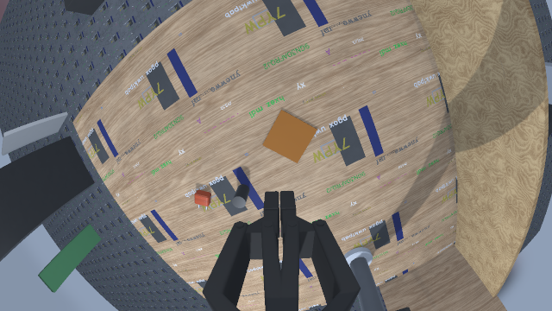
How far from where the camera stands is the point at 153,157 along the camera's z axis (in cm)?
44.6

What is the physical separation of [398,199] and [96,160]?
0.845m

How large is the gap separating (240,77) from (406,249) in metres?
0.659

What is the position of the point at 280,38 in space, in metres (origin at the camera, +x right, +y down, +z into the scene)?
(0.009, -0.219, 0.353)

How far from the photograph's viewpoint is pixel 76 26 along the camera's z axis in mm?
1001

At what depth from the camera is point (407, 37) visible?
1.086 feet

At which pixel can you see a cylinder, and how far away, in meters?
(241,196), 0.409 meters

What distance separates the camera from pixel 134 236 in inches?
66.61

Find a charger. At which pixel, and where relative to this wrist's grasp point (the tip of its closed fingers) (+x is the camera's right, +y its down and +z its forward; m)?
[203, 198], offset (-0.167, 0.061, 0.302)

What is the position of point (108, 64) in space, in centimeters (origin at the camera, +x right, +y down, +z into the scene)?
(-128.8, -69.9, 114.2)

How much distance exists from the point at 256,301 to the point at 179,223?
0.403 meters

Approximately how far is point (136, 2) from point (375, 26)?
5.272 ft

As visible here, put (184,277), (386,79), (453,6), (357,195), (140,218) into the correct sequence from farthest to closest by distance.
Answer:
(184,277), (140,218), (357,195), (386,79), (453,6)

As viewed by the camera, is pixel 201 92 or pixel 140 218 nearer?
pixel 201 92

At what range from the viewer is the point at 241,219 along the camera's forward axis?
1.611 ft

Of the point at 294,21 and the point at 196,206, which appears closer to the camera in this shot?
the point at 294,21

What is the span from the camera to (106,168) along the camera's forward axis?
18.33 inches

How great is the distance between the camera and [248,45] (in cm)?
35.9

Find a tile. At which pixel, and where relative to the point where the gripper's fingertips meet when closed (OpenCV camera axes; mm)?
(289,136), offset (24, -72, 267)

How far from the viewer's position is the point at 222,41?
35.7 cm
